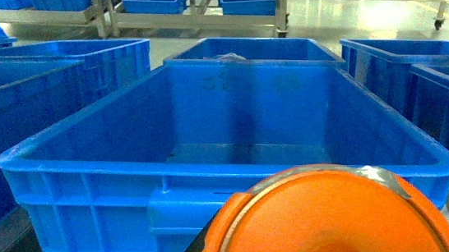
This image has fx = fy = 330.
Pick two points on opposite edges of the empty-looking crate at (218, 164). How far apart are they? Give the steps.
Real size ≈ 34.0 cm
Endpoints: (36, 232), (382, 104)
Size in pixels = √((382 − 36)² + (232 − 104)²) = 369 px
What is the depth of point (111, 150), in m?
0.367
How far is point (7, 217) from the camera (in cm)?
40.3
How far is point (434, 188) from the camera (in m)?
0.228
